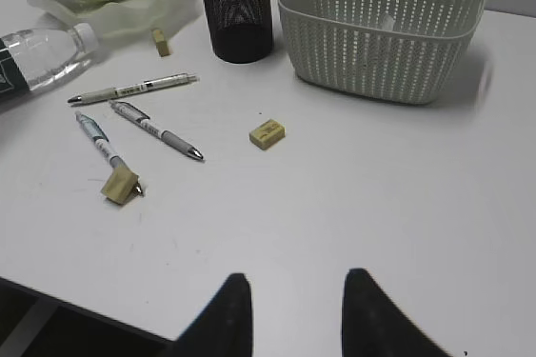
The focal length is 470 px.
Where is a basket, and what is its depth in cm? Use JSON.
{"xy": [377, 47], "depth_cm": 45.5}
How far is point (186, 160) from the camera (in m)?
0.47
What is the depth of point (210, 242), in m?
0.41
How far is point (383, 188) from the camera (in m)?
0.44
